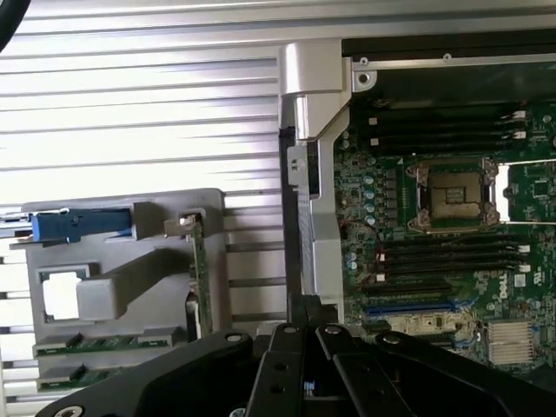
[request] how far apart the spot at pixel (392,271) and the spot at pixel (366,344)
(A) 10.5 inches
(B) 5.1 inches
[reply] (A) 10.5 inches
[request] So is the spot at pixel (371,167) further from the camera than 20 inches, would you say?
(A) Yes
(B) No
[reply] (B) No
[request] Report the depth value at the spot at pixel (333,122).
(A) 8.4 inches
(B) 16.9 inches
(C) 11.9 inches
(D) 23.8 inches
[reply] (A) 8.4 inches
